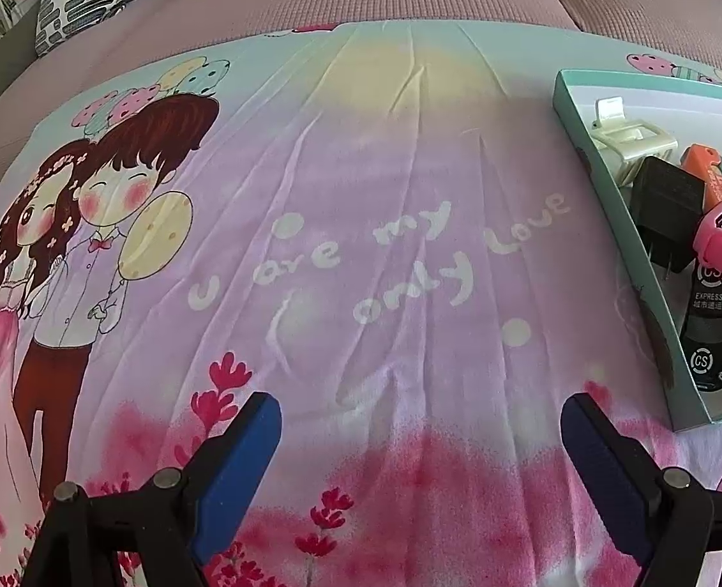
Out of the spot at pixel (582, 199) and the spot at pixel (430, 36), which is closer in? The spot at pixel (582, 199).
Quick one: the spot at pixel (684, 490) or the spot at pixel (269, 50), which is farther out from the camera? the spot at pixel (269, 50)
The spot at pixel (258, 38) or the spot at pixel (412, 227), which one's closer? The spot at pixel (412, 227) sits closer.
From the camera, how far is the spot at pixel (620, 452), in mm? The spot at pixel (620, 452) sits about 71 mm away.
